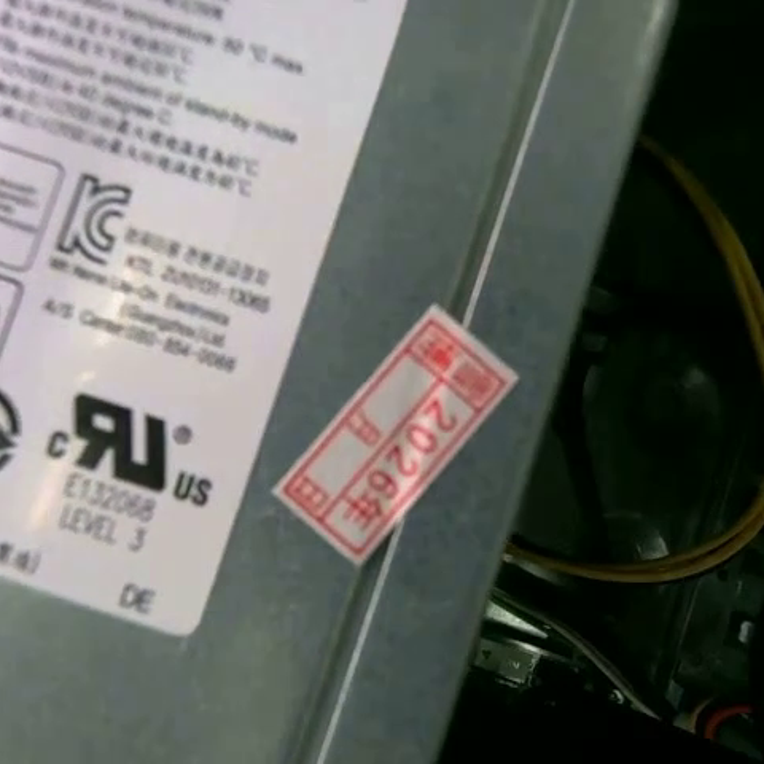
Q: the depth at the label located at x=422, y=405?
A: Roughly 3.8 cm.
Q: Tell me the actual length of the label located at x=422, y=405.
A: It's 1.5 cm long.
